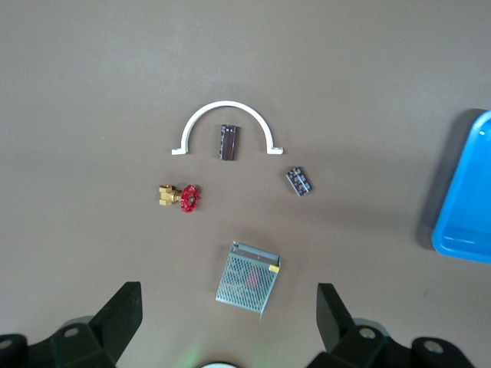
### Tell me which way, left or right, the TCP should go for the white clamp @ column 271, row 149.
Right for the white clamp @ column 271, row 149.

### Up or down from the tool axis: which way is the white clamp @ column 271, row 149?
Move up.

